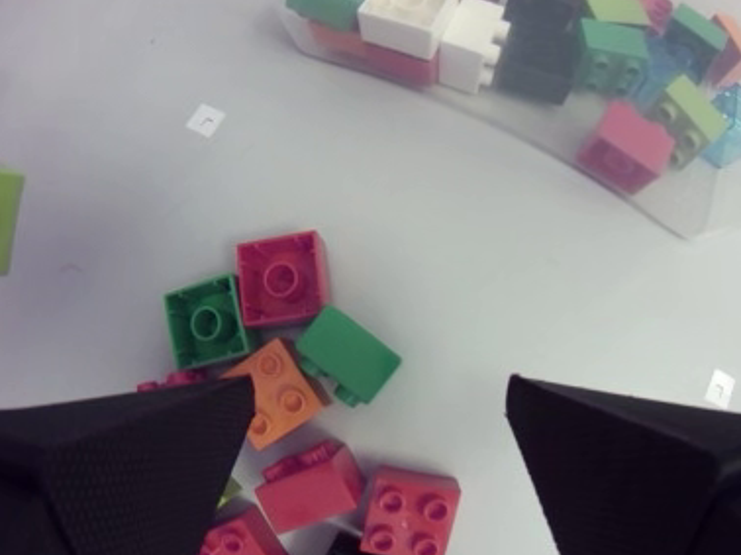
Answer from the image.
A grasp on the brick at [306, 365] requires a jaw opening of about 2.1 centimetres.
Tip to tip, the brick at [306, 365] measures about 3.2 centimetres.
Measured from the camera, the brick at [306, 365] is 14.8 centimetres away.
